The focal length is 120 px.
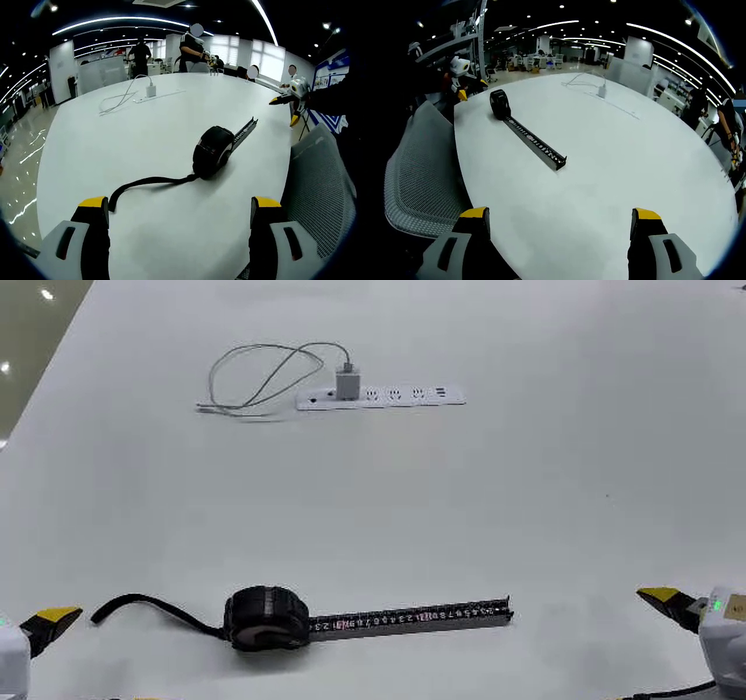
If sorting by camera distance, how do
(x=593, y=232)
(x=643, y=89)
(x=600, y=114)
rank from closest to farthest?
(x=593, y=232), (x=600, y=114), (x=643, y=89)

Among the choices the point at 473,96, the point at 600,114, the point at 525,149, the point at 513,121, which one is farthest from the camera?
the point at 473,96

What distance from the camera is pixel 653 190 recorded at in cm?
18.6

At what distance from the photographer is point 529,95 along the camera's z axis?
44.4cm

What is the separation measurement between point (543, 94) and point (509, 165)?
34.5cm

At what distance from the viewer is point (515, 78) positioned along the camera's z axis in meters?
2.918

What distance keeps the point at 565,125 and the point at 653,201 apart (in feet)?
0.892

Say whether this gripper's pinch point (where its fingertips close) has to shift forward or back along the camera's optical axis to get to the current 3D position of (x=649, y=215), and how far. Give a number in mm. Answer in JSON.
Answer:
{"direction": "back", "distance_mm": 50}

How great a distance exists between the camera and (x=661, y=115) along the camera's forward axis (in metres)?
0.442

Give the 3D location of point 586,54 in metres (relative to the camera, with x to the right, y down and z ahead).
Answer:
(1.151, -4.267, 4.265)

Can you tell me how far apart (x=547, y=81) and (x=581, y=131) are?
1.521ft

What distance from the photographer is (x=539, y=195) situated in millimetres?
181

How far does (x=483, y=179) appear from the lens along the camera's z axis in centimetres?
18.9

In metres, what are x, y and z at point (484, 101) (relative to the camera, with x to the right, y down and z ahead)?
(-0.340, -0.212, 0.444)

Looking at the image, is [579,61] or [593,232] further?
[579,61]

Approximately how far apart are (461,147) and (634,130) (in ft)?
1.588

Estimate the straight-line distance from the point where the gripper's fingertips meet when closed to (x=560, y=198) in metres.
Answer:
0.056

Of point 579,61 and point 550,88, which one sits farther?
point 579,61

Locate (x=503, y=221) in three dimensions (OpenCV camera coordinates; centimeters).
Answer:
(-8.3, 10.6, 14.2)

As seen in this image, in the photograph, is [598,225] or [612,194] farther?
[612,194]

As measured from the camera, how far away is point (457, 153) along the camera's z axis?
0.232 meters

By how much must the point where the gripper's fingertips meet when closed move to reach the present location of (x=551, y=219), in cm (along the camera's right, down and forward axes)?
(-1.7, 3.9, 2.9)

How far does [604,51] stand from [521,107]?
585.6cm

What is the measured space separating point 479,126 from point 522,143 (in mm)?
168

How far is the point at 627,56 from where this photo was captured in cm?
306.4

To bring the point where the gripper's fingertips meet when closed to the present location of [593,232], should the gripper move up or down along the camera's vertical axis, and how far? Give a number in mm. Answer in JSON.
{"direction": "down", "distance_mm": 57}

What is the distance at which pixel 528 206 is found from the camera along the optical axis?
0.546ft
